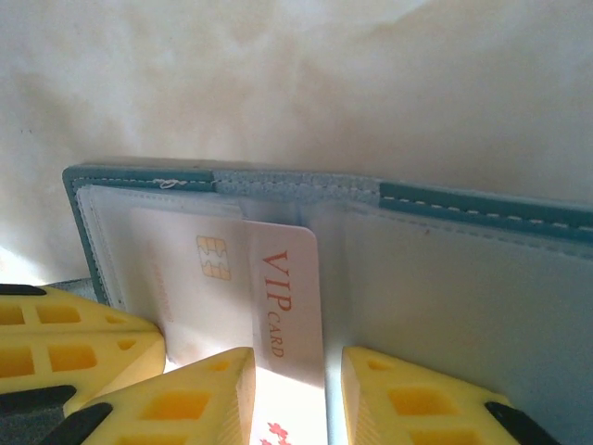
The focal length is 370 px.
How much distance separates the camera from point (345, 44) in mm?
68

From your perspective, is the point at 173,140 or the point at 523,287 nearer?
the point at 523,287

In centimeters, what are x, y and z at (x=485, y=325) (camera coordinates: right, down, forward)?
(3.8, 2.0, 7.2)

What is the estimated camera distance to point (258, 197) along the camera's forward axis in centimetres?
8.8

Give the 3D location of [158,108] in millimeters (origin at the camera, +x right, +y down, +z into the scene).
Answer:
(-35, -30, 92)

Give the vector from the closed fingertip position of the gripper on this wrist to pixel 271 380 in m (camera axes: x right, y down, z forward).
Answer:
(-0.008, 0.009, 0.011)

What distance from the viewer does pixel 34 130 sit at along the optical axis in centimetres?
11.7

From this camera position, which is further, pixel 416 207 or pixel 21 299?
pixel 21 299

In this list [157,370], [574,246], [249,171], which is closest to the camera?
[574,246]

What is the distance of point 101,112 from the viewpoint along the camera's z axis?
0.332 ft

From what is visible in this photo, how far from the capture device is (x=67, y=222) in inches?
5.06

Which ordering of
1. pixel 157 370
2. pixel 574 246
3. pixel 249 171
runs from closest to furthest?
1. pixel 574 246
2. pixel 249 171
3. pixel 157 370

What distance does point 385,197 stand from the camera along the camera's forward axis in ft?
0.245

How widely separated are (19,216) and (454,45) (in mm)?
159

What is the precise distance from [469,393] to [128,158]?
101 mm

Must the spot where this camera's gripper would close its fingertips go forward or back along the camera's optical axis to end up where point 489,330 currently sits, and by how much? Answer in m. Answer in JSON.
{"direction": "back", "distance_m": 0.021}

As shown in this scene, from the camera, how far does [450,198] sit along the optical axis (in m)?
0.069

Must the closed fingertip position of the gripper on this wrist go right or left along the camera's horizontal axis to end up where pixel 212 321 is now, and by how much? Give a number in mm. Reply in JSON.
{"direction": "left", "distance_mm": 25}

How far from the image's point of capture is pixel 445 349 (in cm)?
7.8

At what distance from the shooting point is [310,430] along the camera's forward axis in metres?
0.105

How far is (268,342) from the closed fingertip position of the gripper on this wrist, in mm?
11

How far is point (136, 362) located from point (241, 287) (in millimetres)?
34

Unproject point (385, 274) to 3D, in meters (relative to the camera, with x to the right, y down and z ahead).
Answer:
(0.019, 0.010, 0.079)

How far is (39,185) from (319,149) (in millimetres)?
108

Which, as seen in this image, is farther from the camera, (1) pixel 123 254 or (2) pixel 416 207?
(1) pixel 123 254

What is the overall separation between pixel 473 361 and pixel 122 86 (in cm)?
10.6

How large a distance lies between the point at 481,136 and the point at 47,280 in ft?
0.547
